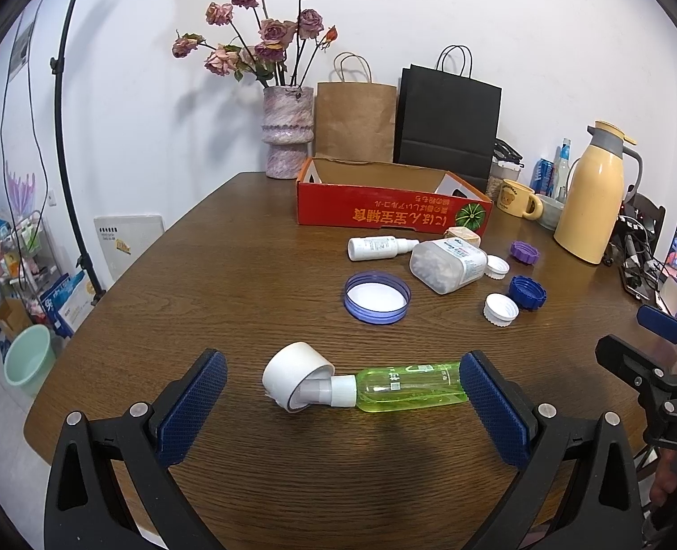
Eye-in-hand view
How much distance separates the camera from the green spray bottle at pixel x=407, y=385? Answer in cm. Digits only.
16.6
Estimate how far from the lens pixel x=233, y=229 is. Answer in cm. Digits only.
40.8
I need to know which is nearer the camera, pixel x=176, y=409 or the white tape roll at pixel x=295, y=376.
pixel x=176, y=409
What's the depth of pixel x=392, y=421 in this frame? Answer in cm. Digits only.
17.3
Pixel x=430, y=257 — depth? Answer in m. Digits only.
0.298
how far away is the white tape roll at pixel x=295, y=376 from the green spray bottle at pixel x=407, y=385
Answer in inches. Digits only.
2.8
